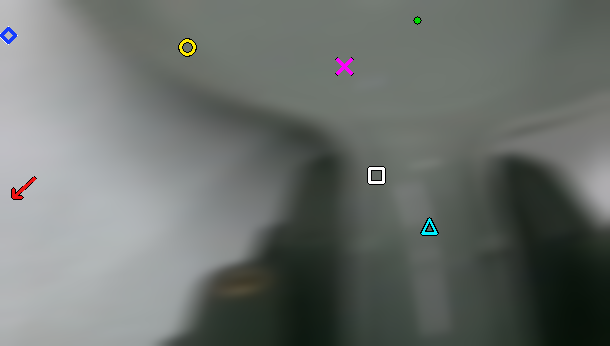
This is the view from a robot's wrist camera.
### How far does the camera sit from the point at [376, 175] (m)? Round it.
~0.10 metres.

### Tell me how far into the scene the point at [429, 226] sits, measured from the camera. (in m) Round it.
~0.09 metres.

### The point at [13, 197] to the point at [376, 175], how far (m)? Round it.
~0.08 metres.

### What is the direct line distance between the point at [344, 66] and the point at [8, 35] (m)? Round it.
~0.08 metres.

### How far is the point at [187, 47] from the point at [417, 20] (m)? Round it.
~0.06 metres.

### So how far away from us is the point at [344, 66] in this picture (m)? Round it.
~0.13 metres.

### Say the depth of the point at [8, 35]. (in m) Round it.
~0.14 metres.

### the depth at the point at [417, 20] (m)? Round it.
~0.15 metres.

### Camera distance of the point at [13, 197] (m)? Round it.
~0.12 metres.

